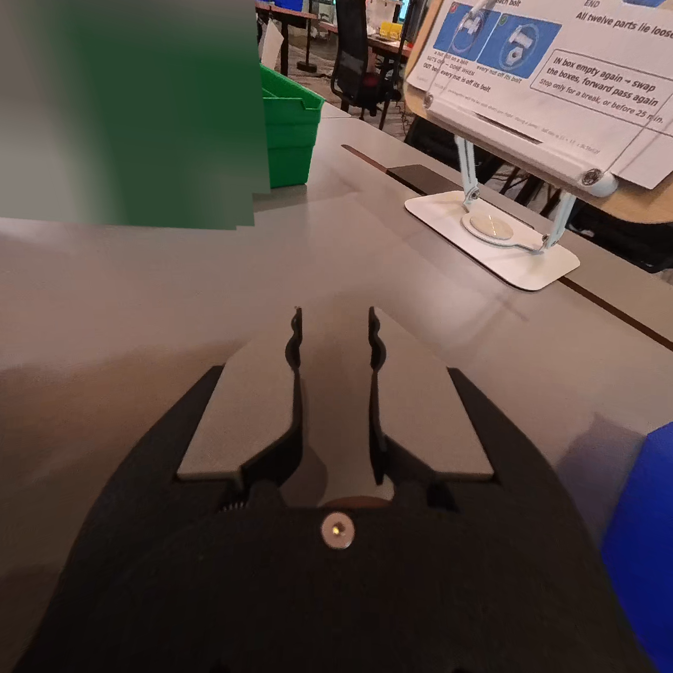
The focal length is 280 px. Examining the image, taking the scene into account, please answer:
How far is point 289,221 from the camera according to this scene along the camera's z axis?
34.9 cm

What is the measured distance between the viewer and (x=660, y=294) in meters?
0.383

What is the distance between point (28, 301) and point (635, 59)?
0.493m

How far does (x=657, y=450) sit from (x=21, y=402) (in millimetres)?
416

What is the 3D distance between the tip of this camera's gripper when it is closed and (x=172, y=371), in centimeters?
12.9

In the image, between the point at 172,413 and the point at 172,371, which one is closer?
the point at 172,413

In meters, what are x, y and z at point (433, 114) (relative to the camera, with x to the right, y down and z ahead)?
(0.109, -0.250, 0.318)

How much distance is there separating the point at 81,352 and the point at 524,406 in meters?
0.333

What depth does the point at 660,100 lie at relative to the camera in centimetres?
20.5

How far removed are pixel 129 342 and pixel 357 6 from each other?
116.39 inches

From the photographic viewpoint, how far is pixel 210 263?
278 millimetres

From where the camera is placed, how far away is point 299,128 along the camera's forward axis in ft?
1.149

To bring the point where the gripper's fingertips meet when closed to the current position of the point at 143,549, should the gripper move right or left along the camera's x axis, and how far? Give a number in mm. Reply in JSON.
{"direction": "left", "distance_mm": 34}

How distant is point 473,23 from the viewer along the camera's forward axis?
0.286m

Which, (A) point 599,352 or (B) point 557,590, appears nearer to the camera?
(B) point 557,590

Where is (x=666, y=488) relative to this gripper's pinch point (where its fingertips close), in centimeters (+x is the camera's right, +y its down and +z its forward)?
(18.7, 10.0, 0.7)

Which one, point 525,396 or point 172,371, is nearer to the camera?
point 172,371

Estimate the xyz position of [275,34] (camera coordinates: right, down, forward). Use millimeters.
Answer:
(-682, -3383, 3167)

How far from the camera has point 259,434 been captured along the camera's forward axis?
2.81 inches

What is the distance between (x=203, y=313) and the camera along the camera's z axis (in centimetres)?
23.6

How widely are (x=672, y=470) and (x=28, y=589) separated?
1.105ft

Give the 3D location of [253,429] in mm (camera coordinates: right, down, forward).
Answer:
(-21, 24, 72)

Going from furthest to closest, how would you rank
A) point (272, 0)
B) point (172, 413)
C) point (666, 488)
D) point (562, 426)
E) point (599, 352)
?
point (272, 0) → point (599, 352) → point (562, 426) → point (666, 488) → point (172, 413)

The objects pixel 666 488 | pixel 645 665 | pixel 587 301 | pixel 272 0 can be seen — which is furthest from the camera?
pixel 272 0

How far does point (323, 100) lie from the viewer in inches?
13.70

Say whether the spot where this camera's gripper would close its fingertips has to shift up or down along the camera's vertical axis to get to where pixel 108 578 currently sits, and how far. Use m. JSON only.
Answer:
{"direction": "down", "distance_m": 0.055}

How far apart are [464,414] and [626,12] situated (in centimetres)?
34.8
